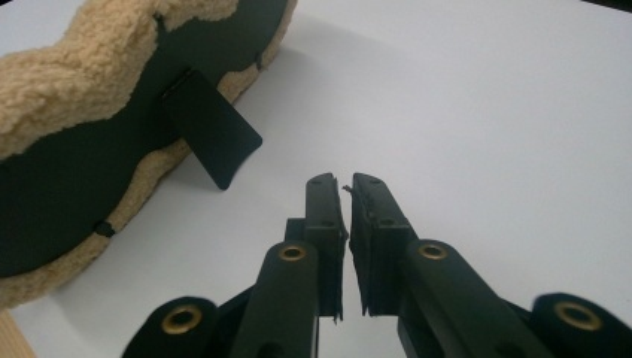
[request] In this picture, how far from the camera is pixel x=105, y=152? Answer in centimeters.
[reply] ~17.0 cm
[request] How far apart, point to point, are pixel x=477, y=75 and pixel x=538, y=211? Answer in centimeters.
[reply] ~13.1 cm
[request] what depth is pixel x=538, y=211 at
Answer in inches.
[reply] ~8.2 in
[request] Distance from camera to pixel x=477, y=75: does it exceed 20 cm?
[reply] yep
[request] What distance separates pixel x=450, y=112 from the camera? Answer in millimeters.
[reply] ~256 mm
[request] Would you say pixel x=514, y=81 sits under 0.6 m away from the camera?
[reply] yep
